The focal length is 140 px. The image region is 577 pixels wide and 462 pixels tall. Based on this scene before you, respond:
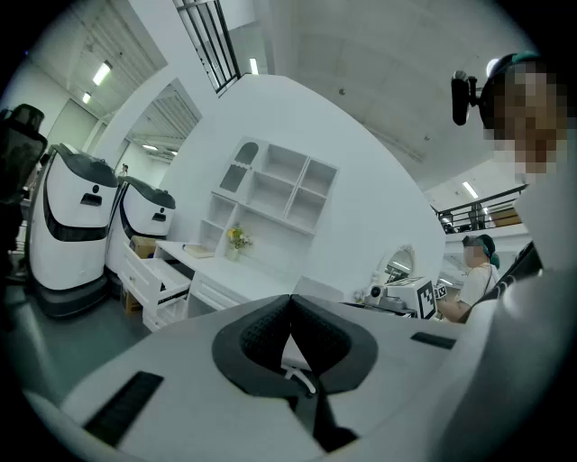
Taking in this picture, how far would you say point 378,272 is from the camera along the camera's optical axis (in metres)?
1.294

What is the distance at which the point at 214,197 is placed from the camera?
1.191m

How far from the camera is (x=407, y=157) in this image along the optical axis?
2498 mm

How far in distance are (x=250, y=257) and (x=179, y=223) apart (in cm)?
100.8

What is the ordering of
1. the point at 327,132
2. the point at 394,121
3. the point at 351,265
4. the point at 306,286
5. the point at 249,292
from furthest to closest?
1. the point at 394,121
2. the point at 327,132
3. the point at 351,265
4. the point at 306,286
5. the point at 249,292

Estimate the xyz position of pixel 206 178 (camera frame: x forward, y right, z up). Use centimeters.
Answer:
(145.5, -99.9, 63.9)

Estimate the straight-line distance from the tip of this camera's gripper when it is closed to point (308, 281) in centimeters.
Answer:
118.7

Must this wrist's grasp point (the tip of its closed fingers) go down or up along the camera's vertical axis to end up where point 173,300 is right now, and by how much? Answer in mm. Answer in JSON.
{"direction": "down", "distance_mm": 344}

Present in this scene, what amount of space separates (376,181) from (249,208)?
1476 mm

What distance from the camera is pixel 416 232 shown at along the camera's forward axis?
135.3 centimetres

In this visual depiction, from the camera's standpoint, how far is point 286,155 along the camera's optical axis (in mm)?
1308

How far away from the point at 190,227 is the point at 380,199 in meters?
2.240

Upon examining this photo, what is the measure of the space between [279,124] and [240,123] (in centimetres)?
56.7

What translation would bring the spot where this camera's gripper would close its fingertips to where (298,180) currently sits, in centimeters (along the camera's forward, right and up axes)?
(105.2, 7.9, 49.4)

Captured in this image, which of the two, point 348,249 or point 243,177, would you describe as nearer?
point 243,177

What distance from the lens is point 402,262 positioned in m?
1.329

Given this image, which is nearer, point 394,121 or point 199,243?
point 199,243

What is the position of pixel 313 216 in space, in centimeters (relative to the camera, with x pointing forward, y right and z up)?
(136.1, 24.6, 14.7)

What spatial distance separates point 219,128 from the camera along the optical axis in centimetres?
154.5

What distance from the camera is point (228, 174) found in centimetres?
116.7

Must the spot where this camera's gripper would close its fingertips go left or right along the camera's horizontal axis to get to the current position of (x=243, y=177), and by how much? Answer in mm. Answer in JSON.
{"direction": "left", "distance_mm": 418}

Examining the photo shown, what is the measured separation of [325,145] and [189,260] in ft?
5.884

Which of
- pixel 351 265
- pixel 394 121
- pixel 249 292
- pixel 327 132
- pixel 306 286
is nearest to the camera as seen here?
pixel 249 292

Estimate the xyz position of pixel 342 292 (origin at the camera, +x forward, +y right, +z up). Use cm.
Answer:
(125.3, 53.5, -62.8)

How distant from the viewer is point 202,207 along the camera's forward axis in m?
1.417

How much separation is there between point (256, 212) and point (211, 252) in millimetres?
550

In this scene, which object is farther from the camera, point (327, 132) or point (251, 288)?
point (327, 132)
